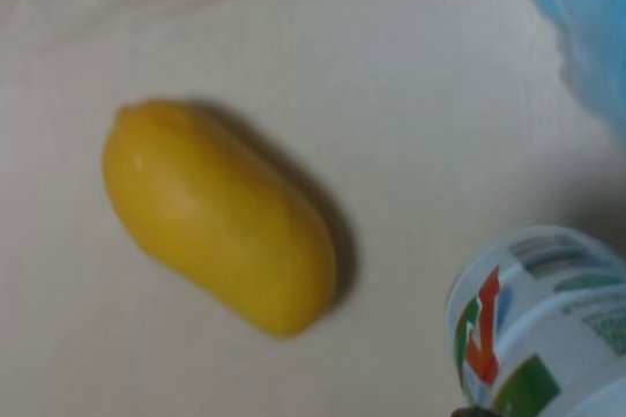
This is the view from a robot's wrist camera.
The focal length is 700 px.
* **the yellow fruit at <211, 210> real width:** 0.06 m
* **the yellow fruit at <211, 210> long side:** 0.11 m
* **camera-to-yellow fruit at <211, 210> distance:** 0.28 m
